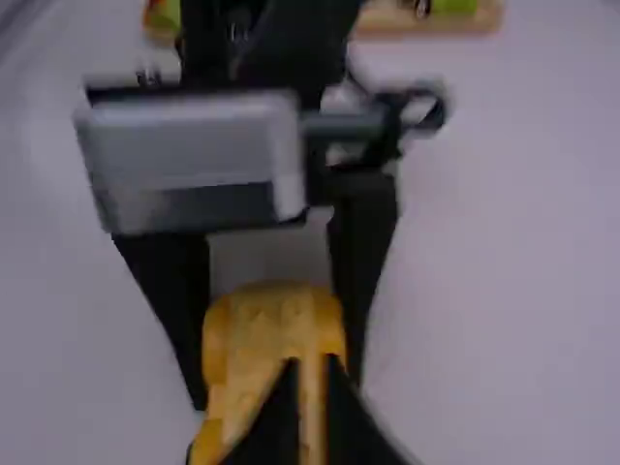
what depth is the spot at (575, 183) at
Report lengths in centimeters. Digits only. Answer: 25
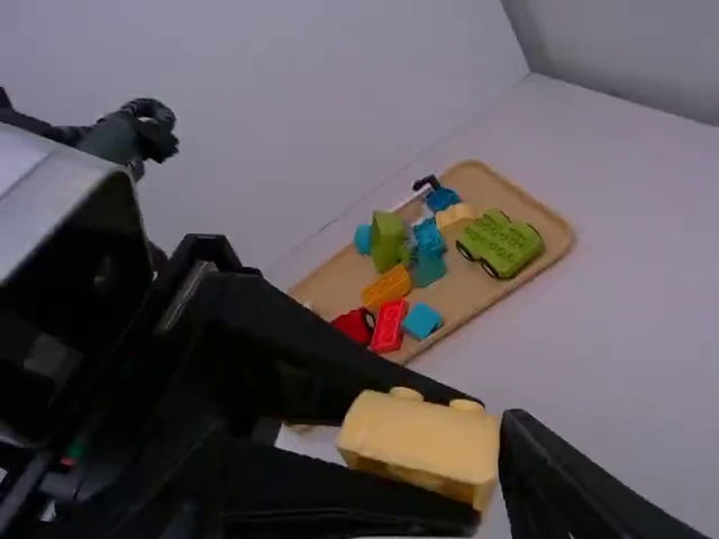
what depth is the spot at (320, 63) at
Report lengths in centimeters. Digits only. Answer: 66
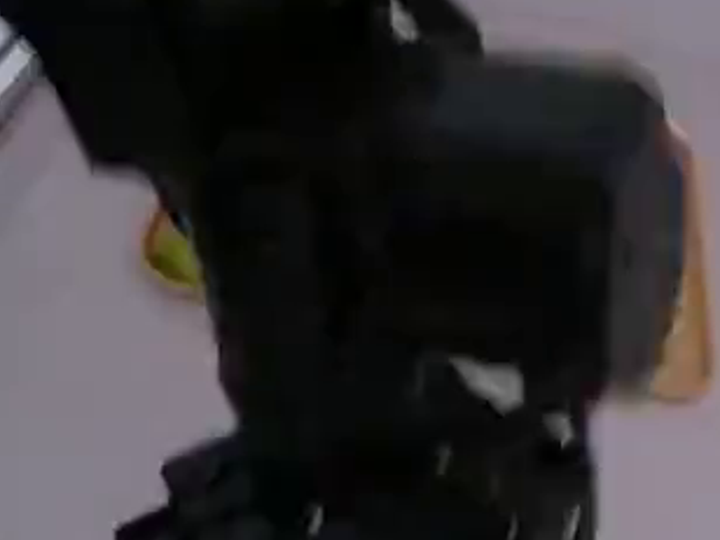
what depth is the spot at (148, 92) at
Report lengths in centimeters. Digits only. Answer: 19
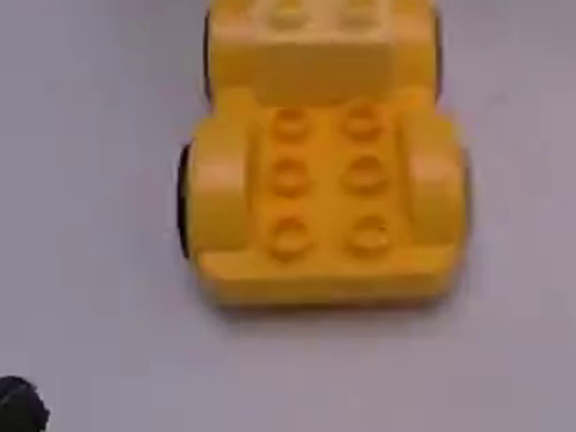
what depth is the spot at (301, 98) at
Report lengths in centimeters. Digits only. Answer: 17
